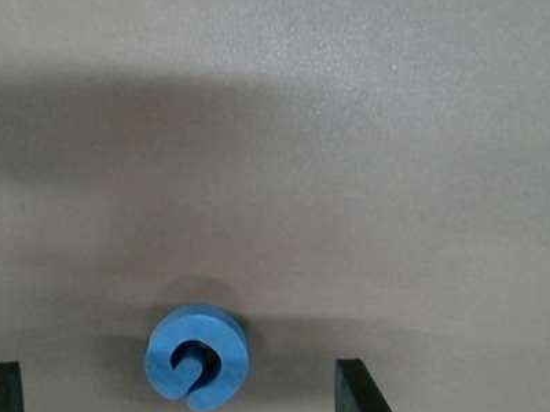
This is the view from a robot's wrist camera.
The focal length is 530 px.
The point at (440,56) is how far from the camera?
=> 162 mm
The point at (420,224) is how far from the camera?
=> 172 mm
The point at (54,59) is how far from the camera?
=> 148 mm
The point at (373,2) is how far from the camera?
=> 156 mm
